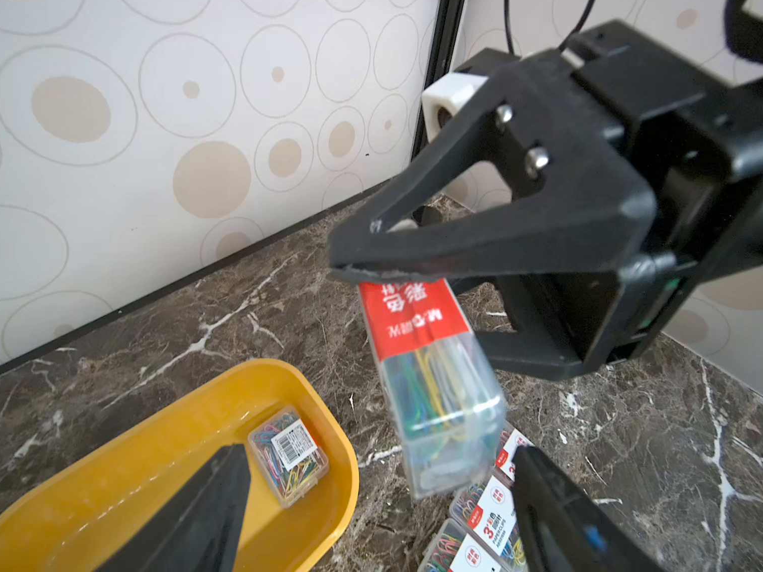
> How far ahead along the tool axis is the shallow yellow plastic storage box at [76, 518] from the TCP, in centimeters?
9 centimeters.
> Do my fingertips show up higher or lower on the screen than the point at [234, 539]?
Higher.
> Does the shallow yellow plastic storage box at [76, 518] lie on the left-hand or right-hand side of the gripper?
Left.
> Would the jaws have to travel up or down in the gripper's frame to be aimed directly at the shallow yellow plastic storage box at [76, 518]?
Down.
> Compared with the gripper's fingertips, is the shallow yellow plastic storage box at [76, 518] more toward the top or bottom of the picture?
Bottom.
